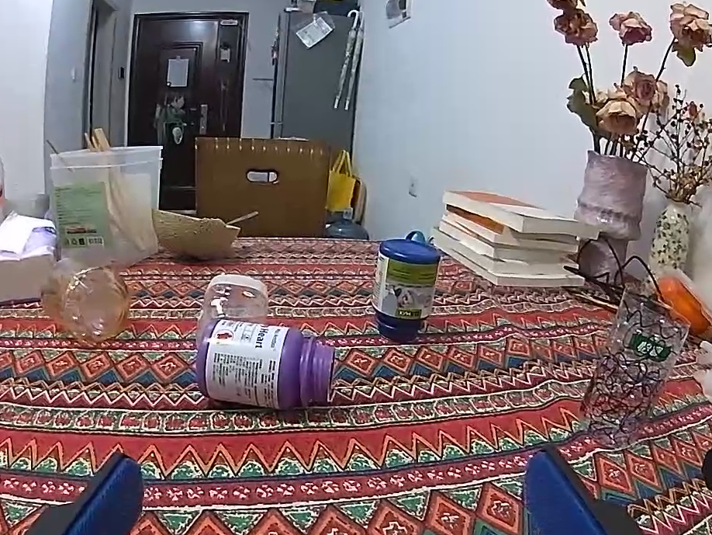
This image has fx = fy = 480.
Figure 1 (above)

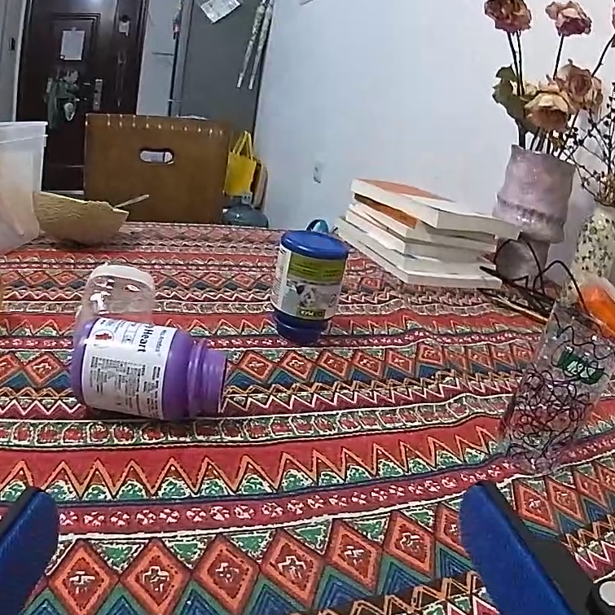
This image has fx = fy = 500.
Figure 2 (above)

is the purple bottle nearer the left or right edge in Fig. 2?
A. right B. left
B

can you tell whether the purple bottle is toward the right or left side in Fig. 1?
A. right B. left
B

